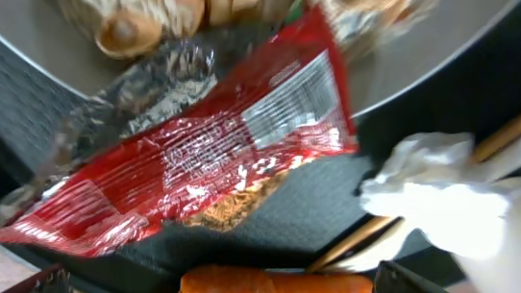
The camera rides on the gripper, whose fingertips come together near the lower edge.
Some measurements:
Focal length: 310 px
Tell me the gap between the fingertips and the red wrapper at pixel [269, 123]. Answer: Around 4.9 cm to the red wrapper at pixel [269, 123].
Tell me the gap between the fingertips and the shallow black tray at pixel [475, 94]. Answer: Around 14.3 cm to the shallow black tray at pixel [475, 94].
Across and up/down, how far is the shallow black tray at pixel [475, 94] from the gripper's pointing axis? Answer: In the gripper's frame, pointing the fingers straight at the shallow black tray at pixel [475, 94] calls for a shift of 11.6 cm right and 4.0 cm up.
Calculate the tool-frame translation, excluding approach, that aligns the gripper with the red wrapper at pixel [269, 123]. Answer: The sideways and vertical offset from the gripper's axis to the red wrapper at pixel [269, 123] is 1.3 cm right and 4.6 cm up.
